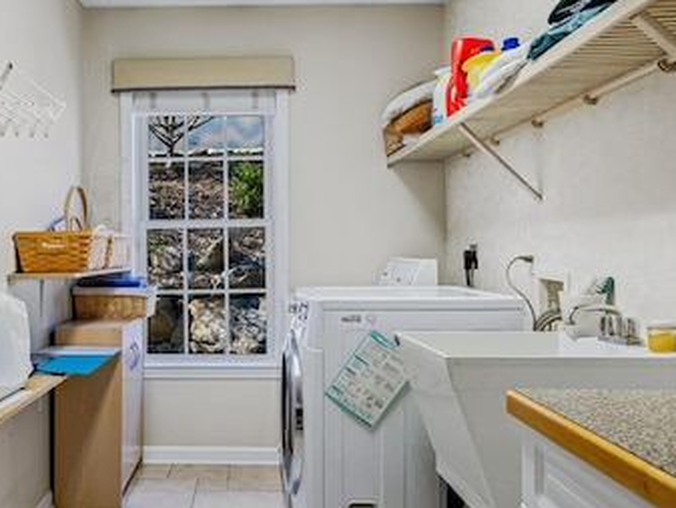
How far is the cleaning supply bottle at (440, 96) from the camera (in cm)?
288.5
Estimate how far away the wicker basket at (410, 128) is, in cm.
321.3
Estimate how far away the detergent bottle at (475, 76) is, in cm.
245.9
